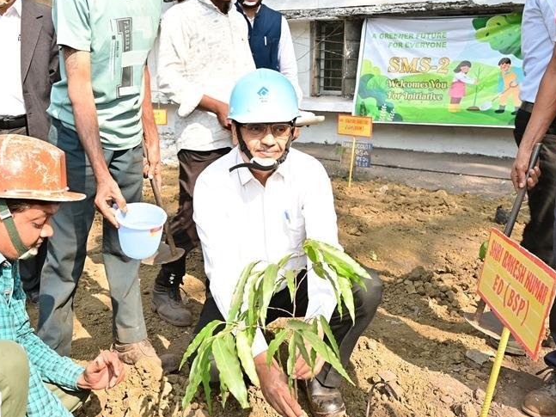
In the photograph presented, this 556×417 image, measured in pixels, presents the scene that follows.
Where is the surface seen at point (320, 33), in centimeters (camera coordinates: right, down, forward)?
(64, -260, 827)

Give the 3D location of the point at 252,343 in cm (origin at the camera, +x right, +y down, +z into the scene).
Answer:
(-7, 37, 155)

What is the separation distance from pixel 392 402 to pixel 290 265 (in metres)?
0.71

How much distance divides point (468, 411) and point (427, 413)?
166mm

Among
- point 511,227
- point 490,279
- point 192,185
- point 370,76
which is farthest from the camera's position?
point 370,76

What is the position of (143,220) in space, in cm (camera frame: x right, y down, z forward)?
(-59, 5, 244)

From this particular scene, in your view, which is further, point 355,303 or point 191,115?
point 191,115

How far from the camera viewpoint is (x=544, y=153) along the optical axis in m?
2.74

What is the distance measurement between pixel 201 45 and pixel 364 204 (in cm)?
310

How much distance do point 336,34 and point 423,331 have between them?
6.03 m

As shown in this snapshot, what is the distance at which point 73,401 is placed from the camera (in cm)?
223

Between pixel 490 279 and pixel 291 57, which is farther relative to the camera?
pixel 291 57

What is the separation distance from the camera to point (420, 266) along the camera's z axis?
3964mm

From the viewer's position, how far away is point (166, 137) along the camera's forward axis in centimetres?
859

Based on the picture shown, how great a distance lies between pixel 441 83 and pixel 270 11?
15.5 ft

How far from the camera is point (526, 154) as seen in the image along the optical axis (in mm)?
2527

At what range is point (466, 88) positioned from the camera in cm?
731

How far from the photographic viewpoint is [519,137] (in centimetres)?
331

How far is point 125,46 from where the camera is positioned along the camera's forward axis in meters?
2.41

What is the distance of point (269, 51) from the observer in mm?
3257

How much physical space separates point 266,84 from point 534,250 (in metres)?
1.65

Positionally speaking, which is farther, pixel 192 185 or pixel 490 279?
pixel 192 185

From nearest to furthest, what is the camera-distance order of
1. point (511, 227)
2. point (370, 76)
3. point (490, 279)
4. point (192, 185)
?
point (490, 279), point (511, 227), point (192, 185), point (370, 76)
